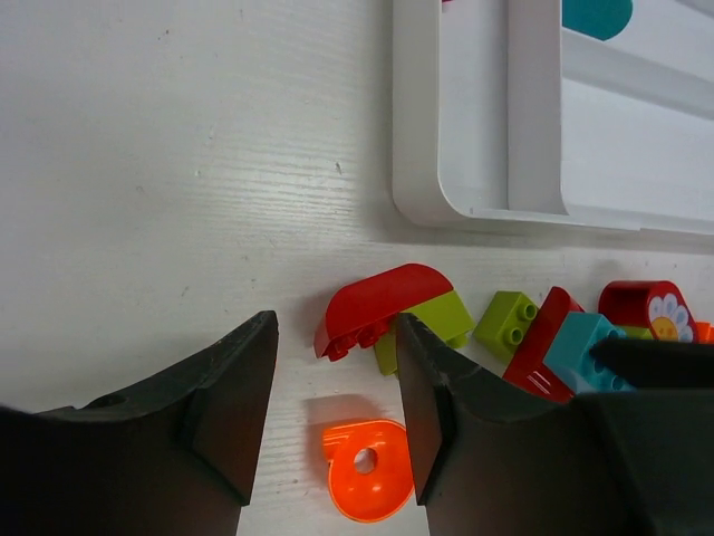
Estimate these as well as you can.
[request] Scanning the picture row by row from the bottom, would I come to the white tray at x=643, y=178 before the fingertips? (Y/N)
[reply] N
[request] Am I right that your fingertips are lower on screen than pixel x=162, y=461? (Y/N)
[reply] N
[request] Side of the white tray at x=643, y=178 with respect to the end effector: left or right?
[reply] right
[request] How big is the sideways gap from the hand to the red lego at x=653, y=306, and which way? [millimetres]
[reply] 184 to the right
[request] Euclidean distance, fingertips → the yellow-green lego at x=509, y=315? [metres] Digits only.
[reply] 0.119
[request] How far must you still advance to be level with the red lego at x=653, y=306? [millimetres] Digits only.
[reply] 67
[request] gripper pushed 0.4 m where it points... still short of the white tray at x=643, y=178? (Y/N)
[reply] N
